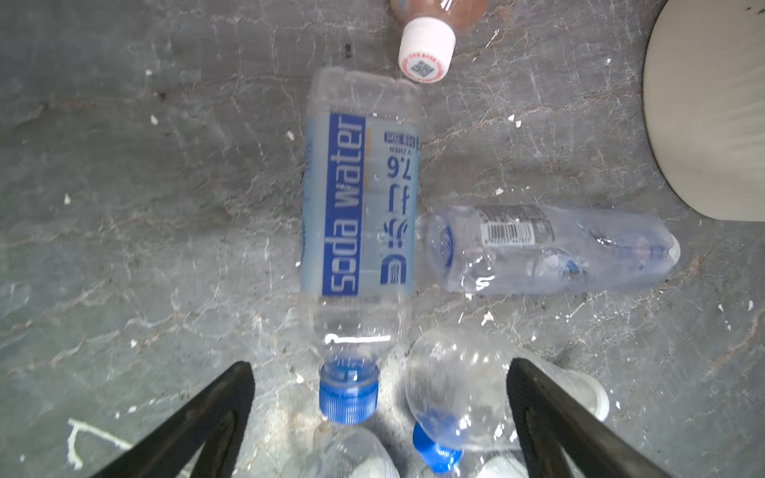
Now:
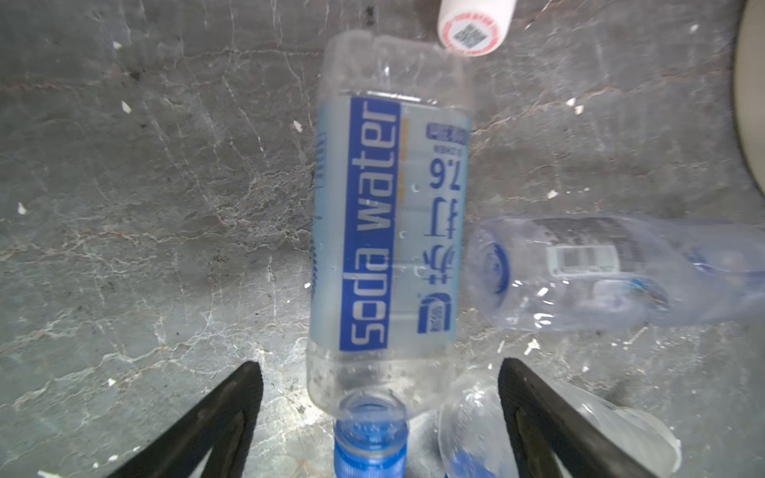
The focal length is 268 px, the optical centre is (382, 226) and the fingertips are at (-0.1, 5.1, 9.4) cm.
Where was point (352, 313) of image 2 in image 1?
[331, 267]
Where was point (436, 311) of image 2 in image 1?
[394, 268]
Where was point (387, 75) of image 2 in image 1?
[356, 98]
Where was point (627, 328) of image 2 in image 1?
[567, 302]
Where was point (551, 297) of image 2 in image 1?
[487, 265]
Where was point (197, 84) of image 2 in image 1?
[210, 102]
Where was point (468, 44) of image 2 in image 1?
[422, 74]
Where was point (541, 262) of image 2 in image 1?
[476, 236]
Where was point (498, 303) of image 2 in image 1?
[448, 271]
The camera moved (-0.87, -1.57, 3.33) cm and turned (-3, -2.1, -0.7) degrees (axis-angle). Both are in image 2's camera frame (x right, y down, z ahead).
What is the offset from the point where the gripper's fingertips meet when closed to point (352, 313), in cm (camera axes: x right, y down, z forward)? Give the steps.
Match in image 1: (331, 267)
Lens distortion: small
Without the rotation = (331, 267) rotated by (3, 2.1, 0.7) degrees = (341, 252)
Shift in y = 252 - 313 = -61 px
Pixels from centre = 252 - 226 = 26 px
Depth = (focal length * move down - pixels from centre * move ahead) / shift = (268 * (-1.57) - 26 * 3.33) / (-61) = (-420.76 - 86.58) / (-61) = -507.34 / (-61) = 8.3 cm
Right of the camera ~ -0.9 cm
Down from the camera ~ 2.5 cm
From the fingertips = (right, down, depth) - fingertips = (-0.9, 2.5, 8.3) - (-0.1, 5.1, 9.4) = (-0.8, -2.6, -1.1) cm
Between the fingers? no
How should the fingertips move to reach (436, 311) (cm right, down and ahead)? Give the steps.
Match in image 1: (394, 268)
Lens distortion: small
Without the rotation = (394, 268) rotated by (3, 2.1, 0.7) degrees = (403, 254)
Shift in y = 254 - 311 = -57 px
Pixels from centre = 254 - 226 = 28 px
Depth = (focal length * move down - pixels from centre * move ahead) / shift = (268 * (-1.57) - 28 * 3.33) / (-57) = (-420.76 - 93.24) / (-57) = -514 / (-57) = 9.0 cm
Right of the camera ~ 1.8 cm
Down from the camera ~ 2.7 cm
From the fingertips = (right, down, depth) - fingertips = (1.8, 2.7, 9.0) - (-0.1, 5.1, 9.4) = (1.9, -2.4, -0.4) cm
Between the fingers? no
